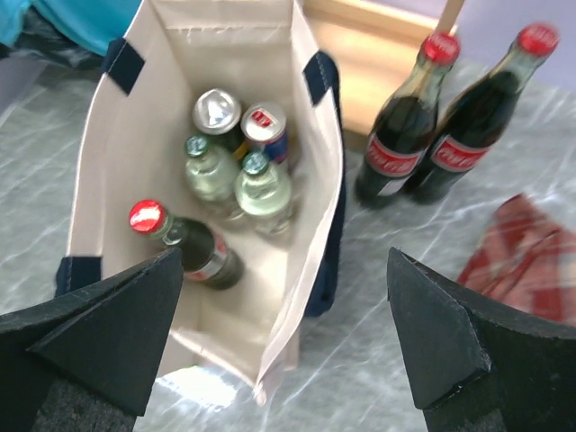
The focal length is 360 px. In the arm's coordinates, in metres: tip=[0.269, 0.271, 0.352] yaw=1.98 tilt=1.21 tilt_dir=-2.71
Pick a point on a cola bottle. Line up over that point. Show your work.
Cola bottle: at (477, 119)
Spot straight below the gripper: (296, 289)
Error right in the image ≈ 0.166 m
Error up in the image ≈ 0.161 m
Image right, in the arm's axes = (cos(yaw), sin(yaw)) = (cos(1.98), sin(1.98)) = (-0.398, 0.917)
Image up, in the arm's axes = (-sin(yaw), cos(yaw)) = (-0.917, -0.398)
Move = error right * image right + error up * image up = 0.166 * (-0.398, 0.917) + 0.161 * (-0.917, -0.398) = (-0.214, 0.088) m
Goal = tip + move = (0.269, 0.271) + (-0.214, 0.088) = (0.055, 0.359) m
Distance to move = sqrt((-0.214)^2 + 0.088^2) = 0.231 m
Lined up before the move (within 0.02 m)? 0.231 >= 0.02, so no
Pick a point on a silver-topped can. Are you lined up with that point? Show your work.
Silver-topped can: at (217, 112)
Spot straight below the gripper: (296, 289)
Error right in the image ≈ -0.096 m
Error up in the image ≈ 0.211 m
Image right, in the arm's axes = (cos(yaw), sin(yaw)) = (cos(1.98), sin(1.98)) = (-0.398, 0.917)
Image up, in the arm's axes = (-sin(yaw), cos(yaw)) = (-0.917, -0.398)
Move = error right * image right + error up * image up = -0.096 * (-0.398, 0.917) + 0.211 * (-0.917, -0.398) = (-0.155, -0.172) m
Goal = tip + move = (0.269, 0.271) + (-0.155, -0.172) = (0.114, 0.099) m
Distance to move = sqrt((-0.155)^2 + (-0.172)^2) = 0.232 m
Lined up (within 0.02 m)? 0.232 >= 0.02, so no
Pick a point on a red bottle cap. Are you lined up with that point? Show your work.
Red bottle cap: at (441, 47)
Spot straight below the gripper: (296, 289)
Error right in the image ≈ 0.108 m
Error up in the image ≈ 0.168 m
Image right, in the arm's axes = (cos(yaw), sin(yaw)) = (cos(1.98), sin(1.98)) = (-0.398, 0.917)
Image up, in the arm's axes = (-sin(yaw), cos(yaw)) = (-0.917, -0.398)
Move = error right * image right + error up * image up = 0.108 * (-0.398, 0.917) + 0.168 * (-0.917, -0.398) = (-0.197, 0.032) m
Goal = tip + move = (0.269, 0.271) + (-0.197, 0.032) = (0.072, 0.303) m
Distance to move = sqrt((-0.197)^2 + 0.032^2) = 0.200 m
Lined up (within 0.02 m)? 0.200 >= 0.02, so no
